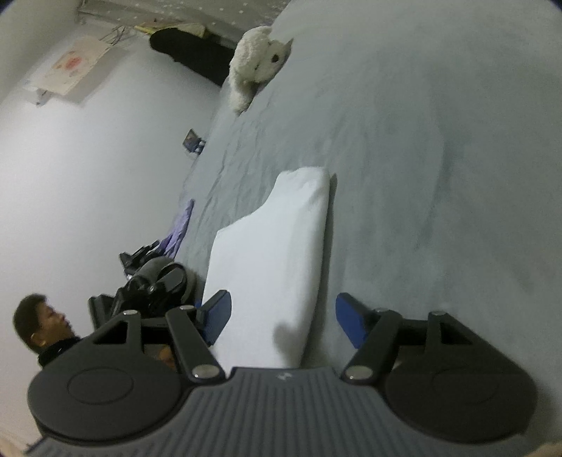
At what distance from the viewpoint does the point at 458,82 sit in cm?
11.7

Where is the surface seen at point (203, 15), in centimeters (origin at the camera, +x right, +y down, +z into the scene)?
(-70.7, -191.2, 163.9)

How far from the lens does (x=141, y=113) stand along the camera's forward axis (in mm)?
1715

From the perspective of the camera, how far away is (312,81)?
0.320 meters

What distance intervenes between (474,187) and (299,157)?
0.199 m

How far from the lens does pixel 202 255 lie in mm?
482

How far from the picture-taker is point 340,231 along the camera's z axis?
0.179m

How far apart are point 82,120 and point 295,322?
7.364ft

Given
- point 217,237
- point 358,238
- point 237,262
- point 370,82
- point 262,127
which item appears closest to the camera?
point 358,238

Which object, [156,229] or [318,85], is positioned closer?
[318,85]

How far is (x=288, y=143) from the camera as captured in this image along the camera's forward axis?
313 mm

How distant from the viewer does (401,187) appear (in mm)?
143

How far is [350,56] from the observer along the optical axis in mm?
252

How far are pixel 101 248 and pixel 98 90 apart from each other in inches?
52.23

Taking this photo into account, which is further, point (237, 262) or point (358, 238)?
point (237, 262)

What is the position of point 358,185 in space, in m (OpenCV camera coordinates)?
(0.053, -0.033, 0.178)

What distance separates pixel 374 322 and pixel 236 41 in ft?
8.538

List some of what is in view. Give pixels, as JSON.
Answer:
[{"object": "lilac cloth", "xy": [179, 231]}]
